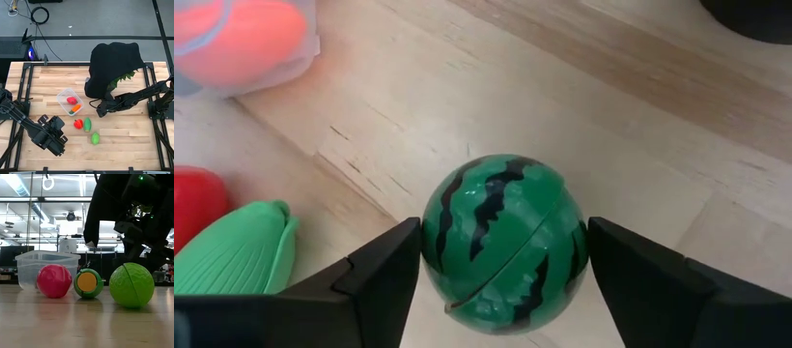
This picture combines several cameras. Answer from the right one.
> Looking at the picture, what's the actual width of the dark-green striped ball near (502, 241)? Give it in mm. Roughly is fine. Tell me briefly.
About 52 mm, judging by the image.
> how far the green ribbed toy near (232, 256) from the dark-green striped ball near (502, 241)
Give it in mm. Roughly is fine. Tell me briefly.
135 mm or so.
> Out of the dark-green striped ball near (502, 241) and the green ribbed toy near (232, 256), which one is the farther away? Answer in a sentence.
That would be the green ribbed toy.
